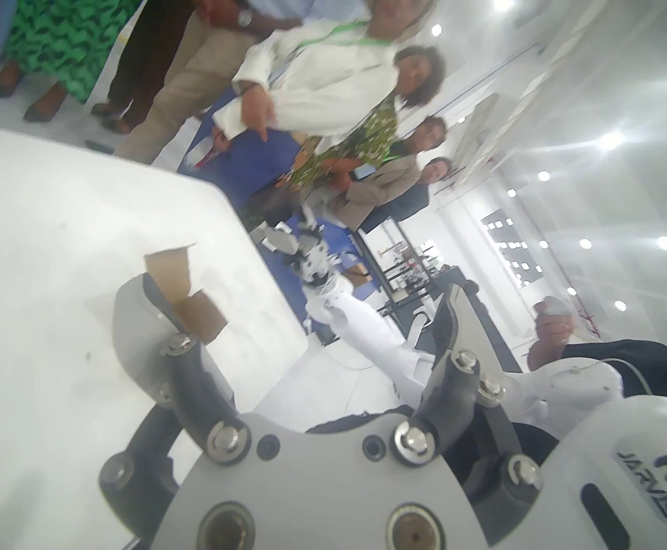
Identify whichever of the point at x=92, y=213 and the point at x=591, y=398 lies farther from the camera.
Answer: I'd go with the point at x=92, y=213.
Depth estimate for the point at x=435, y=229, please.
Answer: About 664.4 cm.
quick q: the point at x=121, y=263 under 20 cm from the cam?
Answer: No
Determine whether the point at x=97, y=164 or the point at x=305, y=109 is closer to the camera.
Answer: Pretty sure it's the point at x=97, y=164.
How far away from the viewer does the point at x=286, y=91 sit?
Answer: It's 70.9 cm away.
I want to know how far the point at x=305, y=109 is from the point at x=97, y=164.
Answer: Looks like 55.0 cm.
